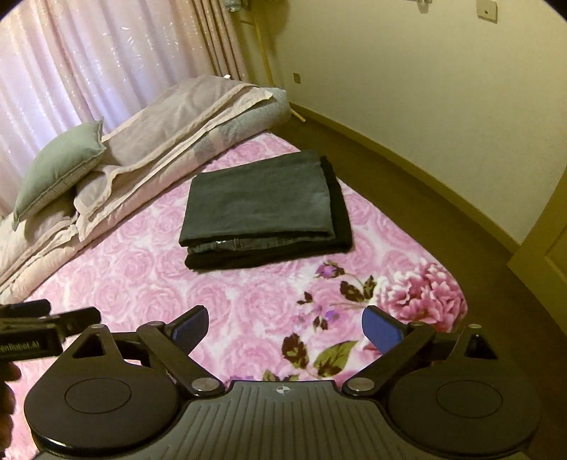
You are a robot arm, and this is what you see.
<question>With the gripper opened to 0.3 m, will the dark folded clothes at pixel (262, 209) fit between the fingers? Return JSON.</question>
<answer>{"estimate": false}</answer>
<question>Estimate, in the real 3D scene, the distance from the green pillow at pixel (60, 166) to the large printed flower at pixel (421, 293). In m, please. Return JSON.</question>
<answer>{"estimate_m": 1.058}</answer>
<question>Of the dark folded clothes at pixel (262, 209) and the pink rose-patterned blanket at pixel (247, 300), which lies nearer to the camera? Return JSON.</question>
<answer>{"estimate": "pink rose-patterned blanket"}</answer>
